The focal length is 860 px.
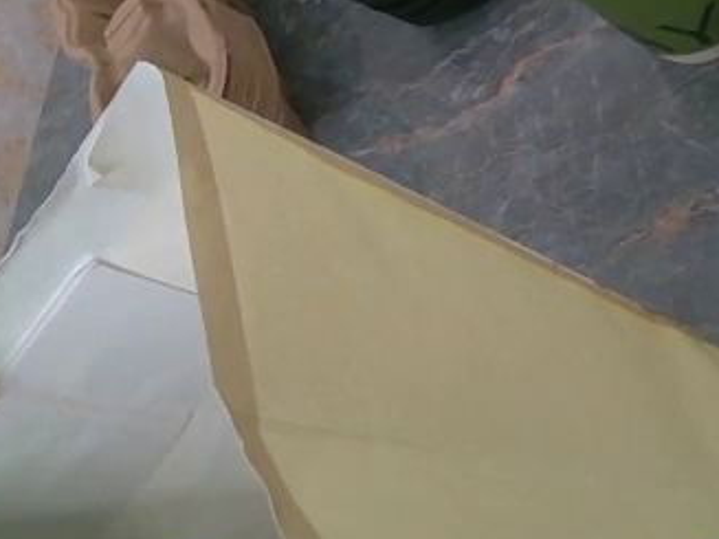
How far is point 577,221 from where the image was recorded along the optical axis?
37.1cm

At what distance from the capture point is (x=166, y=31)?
0.48m

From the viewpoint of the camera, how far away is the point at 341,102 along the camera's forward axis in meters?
0.49

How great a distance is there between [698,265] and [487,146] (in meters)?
0.12

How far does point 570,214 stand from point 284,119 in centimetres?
17.0

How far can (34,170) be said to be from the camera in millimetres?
707

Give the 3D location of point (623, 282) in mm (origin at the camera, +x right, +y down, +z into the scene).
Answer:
(110, 6, 350)

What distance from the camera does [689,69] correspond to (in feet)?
1.15

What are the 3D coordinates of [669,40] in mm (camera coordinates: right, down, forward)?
(121, -90, 325)

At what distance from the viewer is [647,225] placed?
34.8 cm

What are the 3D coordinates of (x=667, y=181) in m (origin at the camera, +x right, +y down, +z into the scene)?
(0.128, -0.037, 0.346)

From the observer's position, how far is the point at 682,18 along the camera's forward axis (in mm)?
306

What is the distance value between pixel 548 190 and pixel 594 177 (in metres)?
0.02

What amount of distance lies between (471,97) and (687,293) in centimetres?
15.3

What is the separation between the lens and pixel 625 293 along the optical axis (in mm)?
348

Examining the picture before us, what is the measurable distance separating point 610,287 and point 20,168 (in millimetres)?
602

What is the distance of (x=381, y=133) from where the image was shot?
461mm
